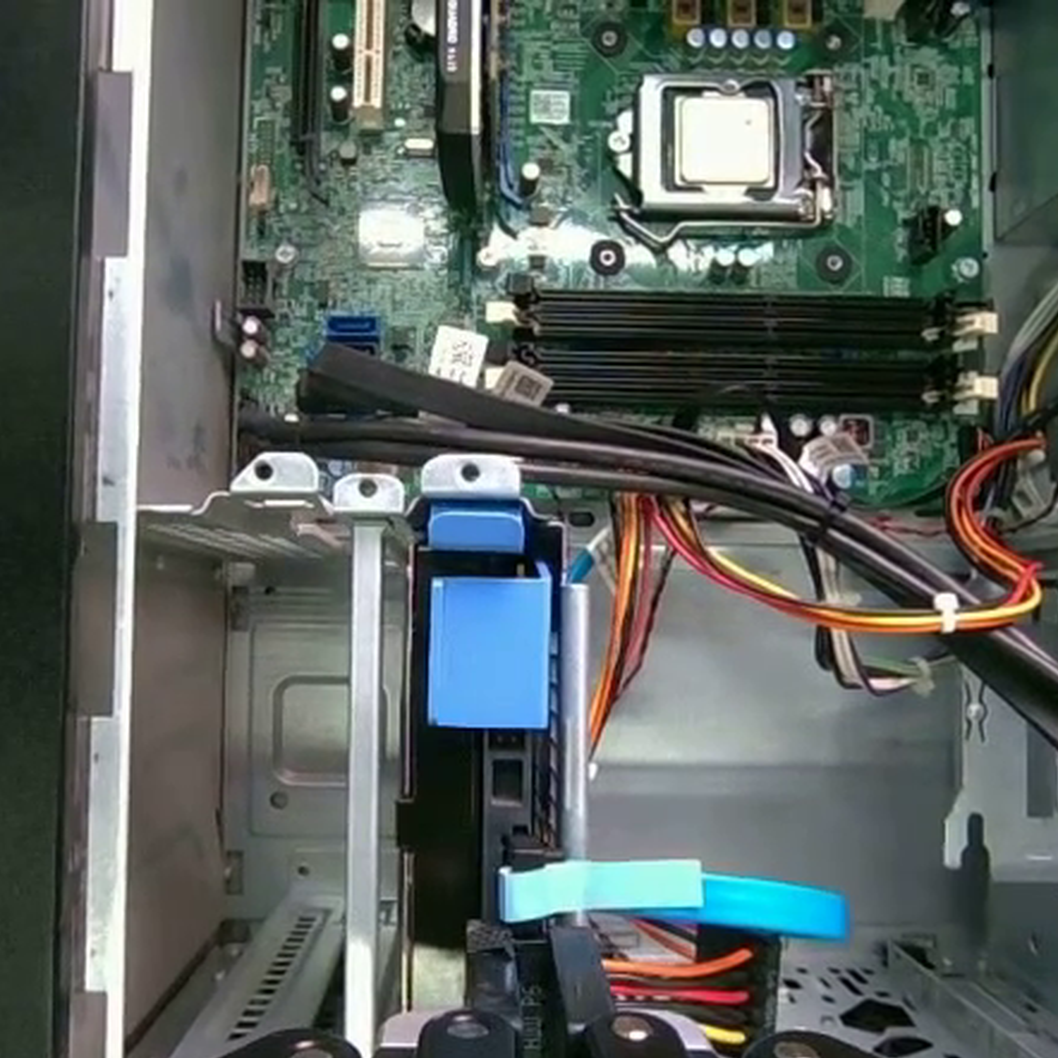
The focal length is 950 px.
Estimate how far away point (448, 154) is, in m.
0.258
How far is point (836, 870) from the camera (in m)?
0.317
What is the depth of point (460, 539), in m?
0.163
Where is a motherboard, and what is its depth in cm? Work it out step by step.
Pixel: (671, 209)
Opposite edges: (242, 251), (982, 251)
Apparent size = 982 − 242 = 740 px
Real size ≈ 24.4 cm
Distance from the camera = focal length × real size ÷ apparent size = 950 × 24.4 ÷ 740 = 31.3 cm
